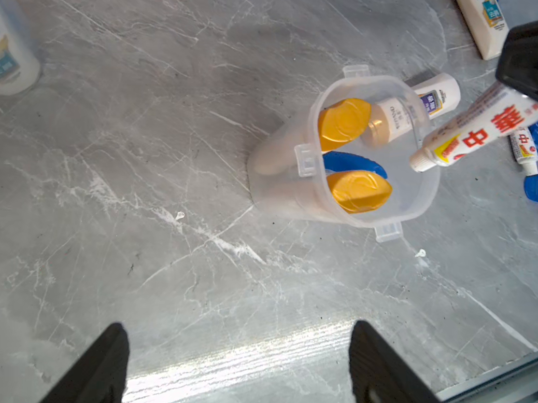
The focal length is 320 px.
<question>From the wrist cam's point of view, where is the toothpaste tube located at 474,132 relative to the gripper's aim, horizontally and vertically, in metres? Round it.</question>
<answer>Right 0.12 m and up 0.02 m</answer>
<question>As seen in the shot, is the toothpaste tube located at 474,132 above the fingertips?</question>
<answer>Yes</answer>
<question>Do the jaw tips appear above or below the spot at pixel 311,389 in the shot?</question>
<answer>Above</answer>
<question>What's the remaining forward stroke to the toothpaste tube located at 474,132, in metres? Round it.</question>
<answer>0.09 m</answer>
